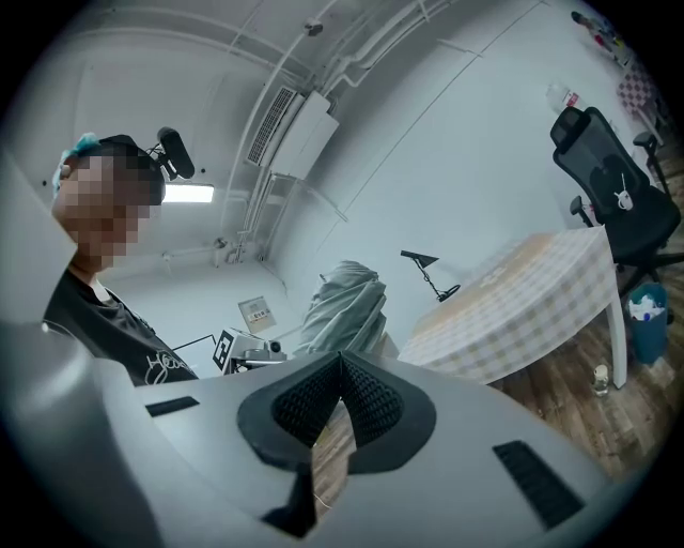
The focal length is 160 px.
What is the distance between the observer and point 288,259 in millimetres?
2712

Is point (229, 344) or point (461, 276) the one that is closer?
point (229, 344)

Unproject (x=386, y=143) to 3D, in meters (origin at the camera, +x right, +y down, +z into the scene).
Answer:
(0.477, -1.365, 1.425)

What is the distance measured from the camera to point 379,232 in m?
1.681

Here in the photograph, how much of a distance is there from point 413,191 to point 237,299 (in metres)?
2.746

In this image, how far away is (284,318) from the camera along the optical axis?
2547mm

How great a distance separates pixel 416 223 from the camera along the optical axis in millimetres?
1439

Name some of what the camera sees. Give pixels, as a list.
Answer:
- table (523, 301)
- umbrella (345, 305)

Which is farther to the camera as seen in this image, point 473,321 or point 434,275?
point 434,275

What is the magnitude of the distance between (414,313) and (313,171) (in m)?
2.255

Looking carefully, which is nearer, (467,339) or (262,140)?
(467,339)

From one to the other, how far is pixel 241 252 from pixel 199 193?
55.92 inches

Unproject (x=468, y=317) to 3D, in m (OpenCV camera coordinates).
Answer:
(0.565, 0.202, 0.595)

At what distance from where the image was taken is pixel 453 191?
1.178 meters

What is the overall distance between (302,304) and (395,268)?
171.4 centimetres

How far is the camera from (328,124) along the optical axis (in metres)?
1.453

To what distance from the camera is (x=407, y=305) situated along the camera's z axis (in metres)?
1.629

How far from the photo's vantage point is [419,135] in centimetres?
121.6
